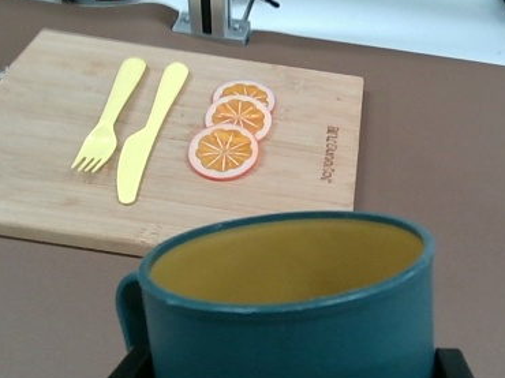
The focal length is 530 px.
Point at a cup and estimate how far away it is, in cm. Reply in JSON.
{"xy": [285, 322], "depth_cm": 10.9}
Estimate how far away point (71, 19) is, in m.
0.574
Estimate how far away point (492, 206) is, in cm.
45.5
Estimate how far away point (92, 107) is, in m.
0.459
